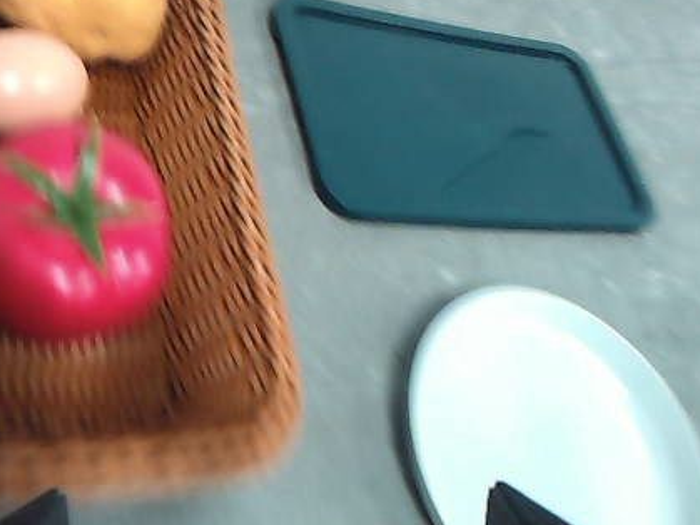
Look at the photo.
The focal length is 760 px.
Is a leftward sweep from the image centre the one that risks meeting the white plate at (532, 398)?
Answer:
No.
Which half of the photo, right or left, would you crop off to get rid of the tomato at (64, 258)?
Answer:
Left.
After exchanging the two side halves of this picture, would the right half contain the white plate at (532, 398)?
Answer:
No.
